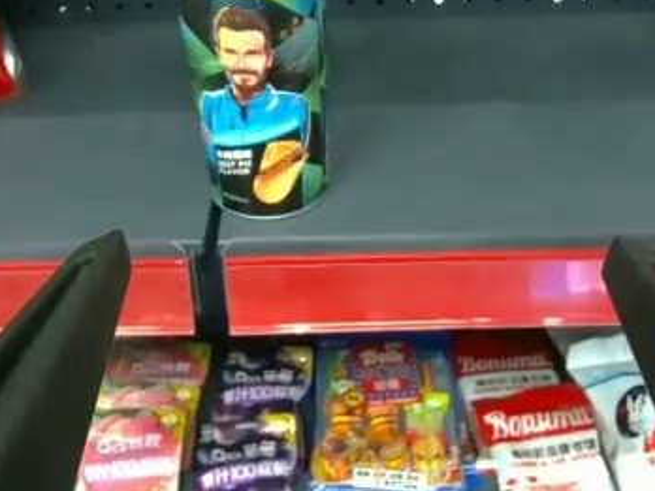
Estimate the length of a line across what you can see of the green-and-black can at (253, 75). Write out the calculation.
Physical span: about 6.1 cm
Endpoints: (192, 77), (326, 73)
Span in pixels = sqrt((326 - 192)^2 + (77 - 73)^2) = 134 px
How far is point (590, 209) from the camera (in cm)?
32.7
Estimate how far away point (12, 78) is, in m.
0.430
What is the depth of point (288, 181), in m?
0.309
